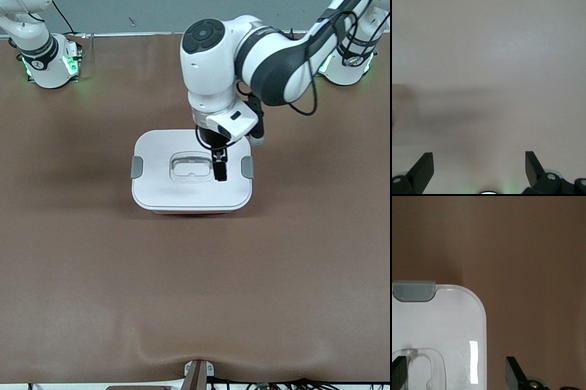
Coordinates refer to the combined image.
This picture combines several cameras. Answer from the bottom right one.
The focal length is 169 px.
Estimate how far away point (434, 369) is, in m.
0.276
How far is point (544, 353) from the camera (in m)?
0.471
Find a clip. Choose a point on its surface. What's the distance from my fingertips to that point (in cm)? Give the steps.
Where the fingertips would meet: at (456, 365), depth ≈ 16.4 cm
Clip: at (413, 289), depth ≈ 25.8 cm
Forward = object depth − fingertip depth = 25.8 − 16.4 = 9.4 cm
Right of the fingertips ≈ -7.1 cm
Down from the fingertips ≈ -8.2 cm
Distance = √(forward² + right² + down²) = √(9.4² + (-7.1)² + (-8.2)²) = 14.4 cm
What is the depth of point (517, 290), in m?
0.455
